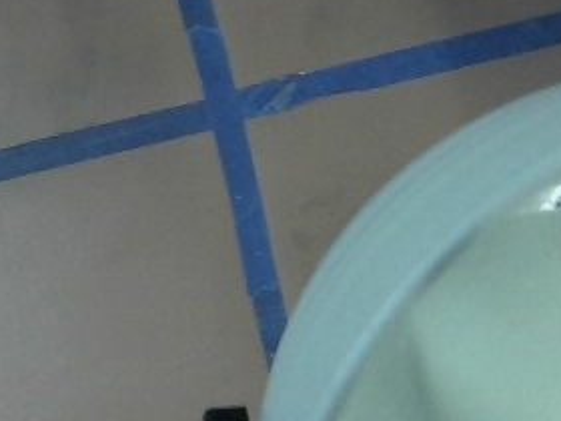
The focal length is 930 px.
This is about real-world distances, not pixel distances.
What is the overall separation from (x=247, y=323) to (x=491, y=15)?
0.408 feet

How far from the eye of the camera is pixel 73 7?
10.58 inches

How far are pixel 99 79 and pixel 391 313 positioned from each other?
163 mm

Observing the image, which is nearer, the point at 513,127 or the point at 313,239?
the point at 513,127

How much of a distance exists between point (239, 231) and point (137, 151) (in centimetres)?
4.2

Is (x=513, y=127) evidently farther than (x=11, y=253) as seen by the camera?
No

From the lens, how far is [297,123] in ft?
0.951

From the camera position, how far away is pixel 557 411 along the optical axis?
19.8cm

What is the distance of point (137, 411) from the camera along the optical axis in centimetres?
31.6

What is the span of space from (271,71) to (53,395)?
130 millimetres

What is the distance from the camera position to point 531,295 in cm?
19.2

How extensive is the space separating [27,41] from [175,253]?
3.22 inches

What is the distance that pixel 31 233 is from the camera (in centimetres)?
29.0

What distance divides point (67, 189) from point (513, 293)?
14.9cm

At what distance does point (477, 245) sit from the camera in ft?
0.618

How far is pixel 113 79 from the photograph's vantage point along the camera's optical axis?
0.910 ft

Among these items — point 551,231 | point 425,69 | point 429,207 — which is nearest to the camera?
point 429,207

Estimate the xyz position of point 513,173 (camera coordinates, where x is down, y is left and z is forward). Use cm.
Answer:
(-0.6, -3.6, 14.9)

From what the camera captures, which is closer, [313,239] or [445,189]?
[445,189]

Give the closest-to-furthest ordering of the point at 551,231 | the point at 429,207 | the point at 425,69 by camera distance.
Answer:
the point at 429,207, the point at 551,231, the point at 425,69

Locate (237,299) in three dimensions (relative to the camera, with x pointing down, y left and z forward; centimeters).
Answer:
(2.9, 1.4, 30.7)

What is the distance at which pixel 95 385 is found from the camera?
311 mm

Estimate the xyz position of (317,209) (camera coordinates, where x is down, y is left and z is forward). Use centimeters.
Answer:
(0.0, -1.2, 30.0)
